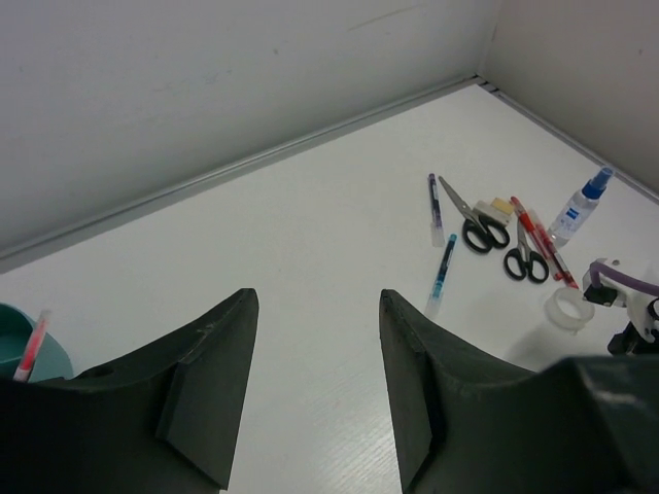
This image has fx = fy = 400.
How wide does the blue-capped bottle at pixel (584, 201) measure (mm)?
31 mm.
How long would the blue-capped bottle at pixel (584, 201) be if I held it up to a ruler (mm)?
122 mm.
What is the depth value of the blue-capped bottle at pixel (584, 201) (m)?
0.508 m.
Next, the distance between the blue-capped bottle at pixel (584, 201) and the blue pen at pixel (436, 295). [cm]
22.5 cm.
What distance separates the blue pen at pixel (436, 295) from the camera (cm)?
50.8 cm.
